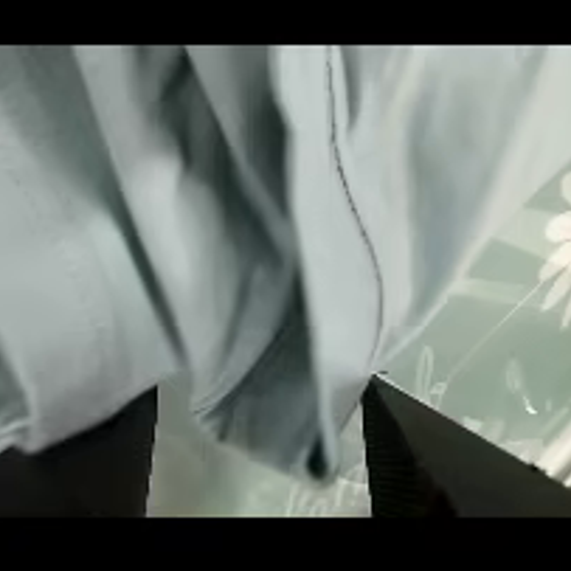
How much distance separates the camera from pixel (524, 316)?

306mm.

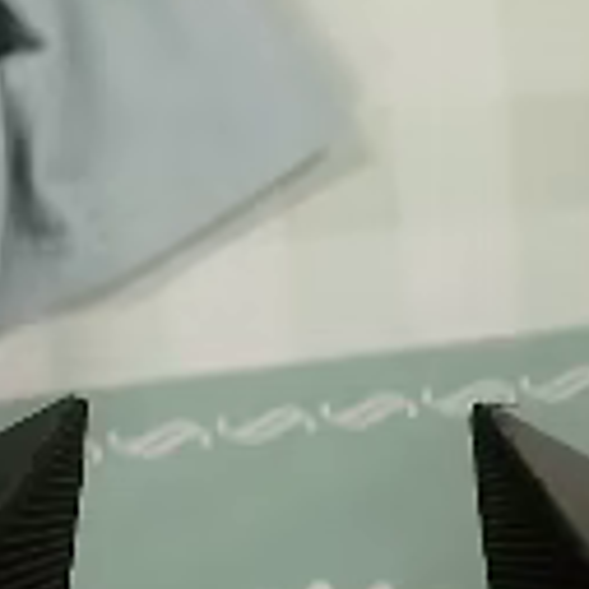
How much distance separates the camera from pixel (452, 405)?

376mm.

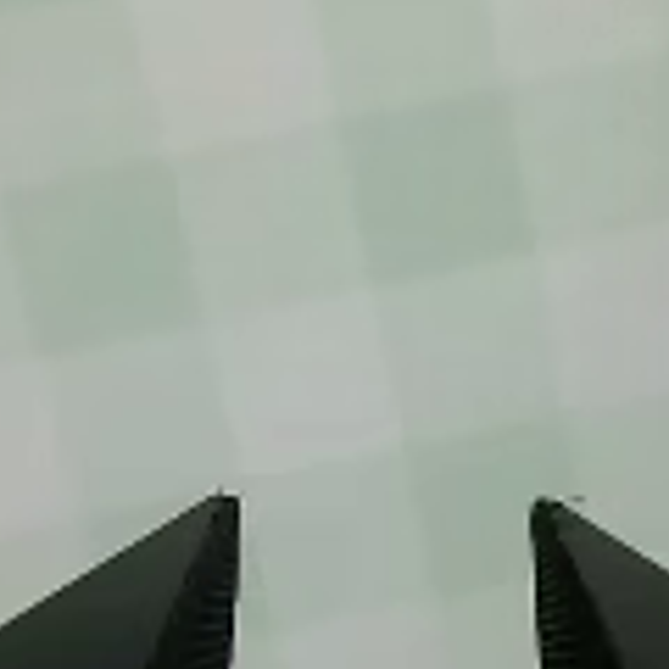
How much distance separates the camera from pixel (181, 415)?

314mm.

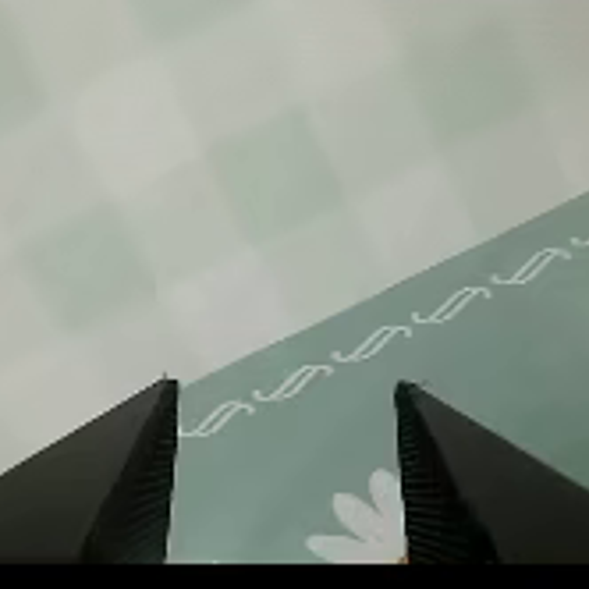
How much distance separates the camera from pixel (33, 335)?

318mm.

